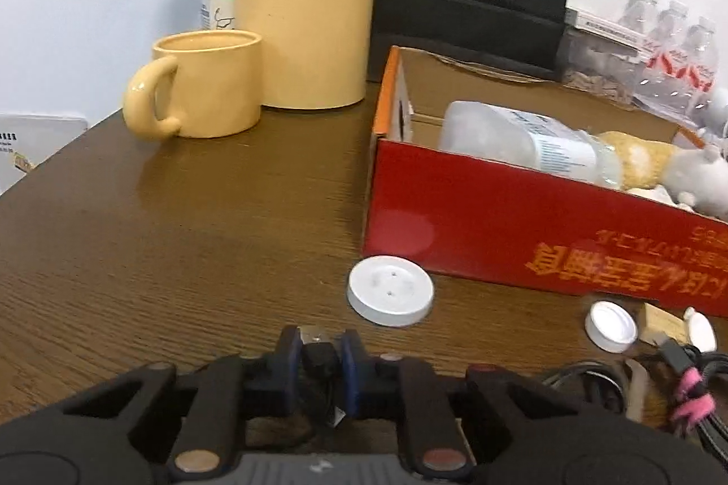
Suppose each object is pasted where the other one was. Is the yellow mug now to the left or right of the white round disc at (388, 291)?
A. left
B. right

B

Printed on a clear overhead transparency and flipped over, which side of the white round disc would the yellow mug show up on, right or left?
A. right
B. left

A

With only the camera's flash lighting them and equally reflective surfaces, which should I tell someone will look dimmer, the yellow mug or the white round disc?
A. the yellow mug
B. the white round disc

A

If y grows downward from the top of the photo, does the white round disc have a bigger y than the yellow mug?
A. yes
B. no

A

